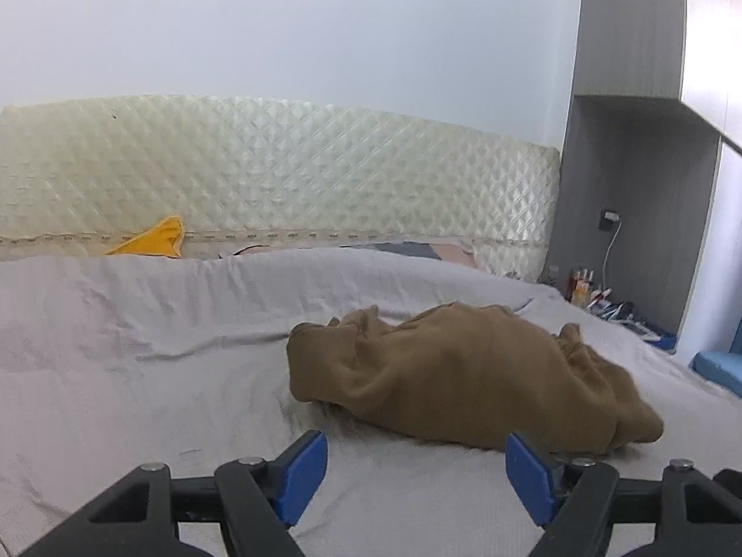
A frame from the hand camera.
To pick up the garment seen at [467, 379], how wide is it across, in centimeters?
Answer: About 20.8 cm
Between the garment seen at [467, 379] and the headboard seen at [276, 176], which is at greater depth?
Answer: The headboard
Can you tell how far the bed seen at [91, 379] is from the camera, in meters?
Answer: About 0.595 m
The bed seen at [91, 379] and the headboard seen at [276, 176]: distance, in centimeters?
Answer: About 74.8 cm
